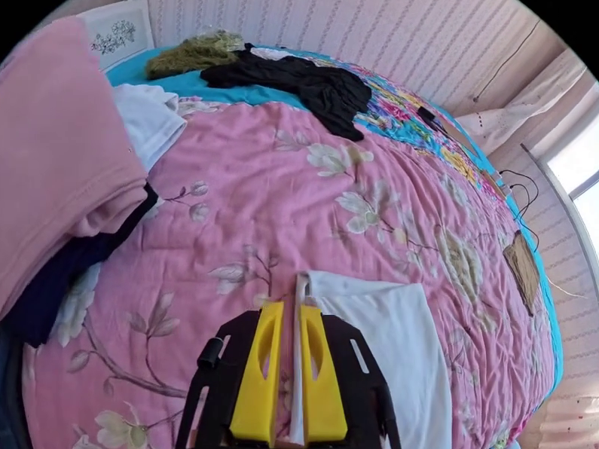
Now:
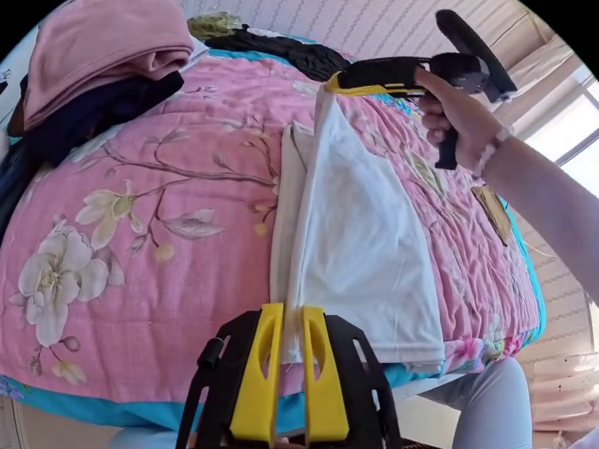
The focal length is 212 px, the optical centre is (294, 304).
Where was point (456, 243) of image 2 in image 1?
[478, 364]
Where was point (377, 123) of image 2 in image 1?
[409, 199]
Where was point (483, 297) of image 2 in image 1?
[493, 414]
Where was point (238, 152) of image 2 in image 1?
hidden
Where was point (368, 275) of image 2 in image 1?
out of view
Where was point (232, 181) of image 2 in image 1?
hidden
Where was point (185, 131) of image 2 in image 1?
[173, 306]
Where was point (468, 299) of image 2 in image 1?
[474, 430]
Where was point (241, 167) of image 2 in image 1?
hidden
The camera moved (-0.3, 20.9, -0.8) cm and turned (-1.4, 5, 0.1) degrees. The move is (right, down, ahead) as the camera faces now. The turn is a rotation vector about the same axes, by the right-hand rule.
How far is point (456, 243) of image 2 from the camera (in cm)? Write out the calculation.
Match in image 1: (478, 364)
Lens distortion: too large to triangulate
Depth: about 31.0 cm
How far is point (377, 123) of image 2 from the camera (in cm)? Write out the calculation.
Match in image 1: (409, 199)
Lens distortion: too large to triangulate
Depth: about 35.7 cm
